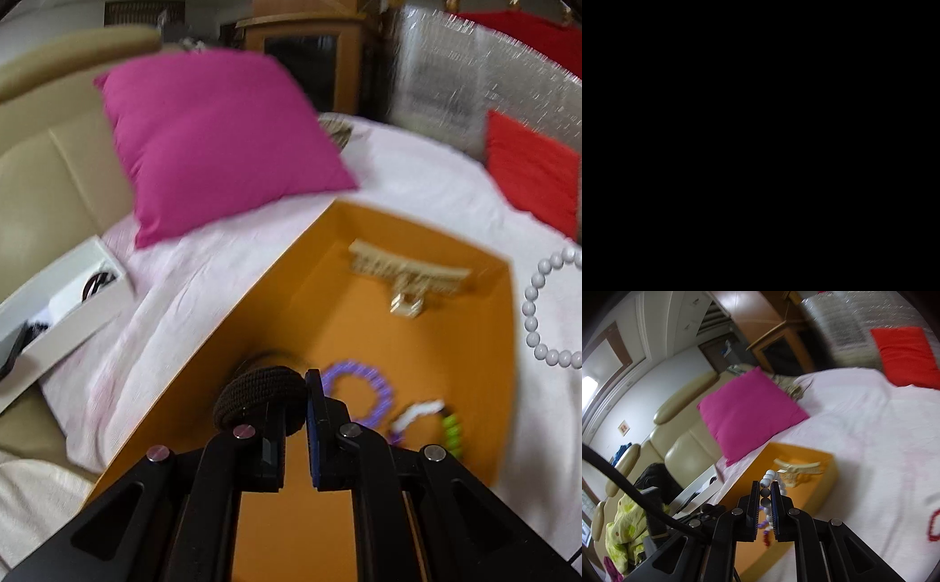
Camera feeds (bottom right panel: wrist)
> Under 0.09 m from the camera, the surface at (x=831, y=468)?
no
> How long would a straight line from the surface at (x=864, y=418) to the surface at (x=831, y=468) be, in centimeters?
Around 24.8 cm, point to point.
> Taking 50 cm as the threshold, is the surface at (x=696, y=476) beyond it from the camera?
yes
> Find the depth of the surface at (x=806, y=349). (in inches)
About 26.8 in from the camera.
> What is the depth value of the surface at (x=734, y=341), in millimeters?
Maybe 3780 mm.
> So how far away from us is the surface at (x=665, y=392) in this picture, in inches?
Approximately 117.1 in.
